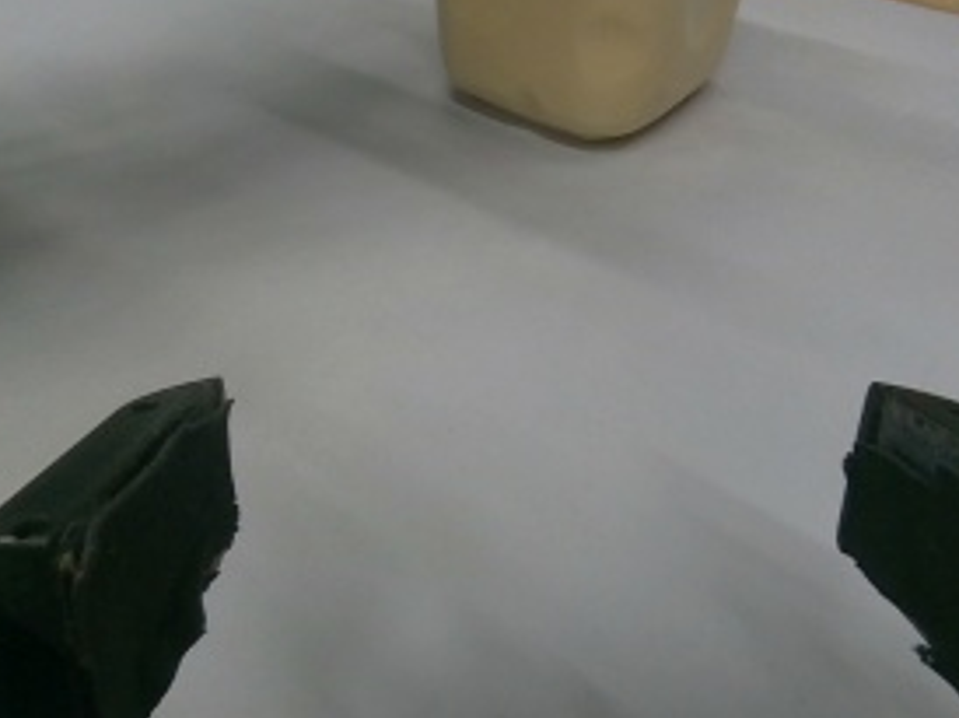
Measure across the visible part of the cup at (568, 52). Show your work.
Actual size ≈ 9.4 cm
Endpoints: (442, 52), (722, 52)
Size in pixels = 722 - 442 = 280 px
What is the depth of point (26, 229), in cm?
22.6
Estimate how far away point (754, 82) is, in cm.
28.0
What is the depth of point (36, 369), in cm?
18.6
